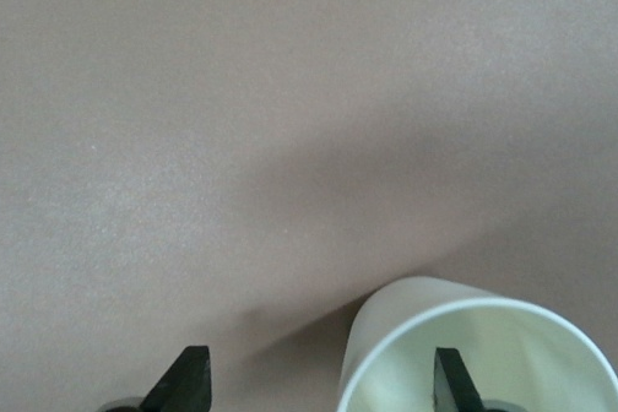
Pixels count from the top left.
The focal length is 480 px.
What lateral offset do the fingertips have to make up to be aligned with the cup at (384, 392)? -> 2.4 centimeters right
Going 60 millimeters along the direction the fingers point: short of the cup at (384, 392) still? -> No
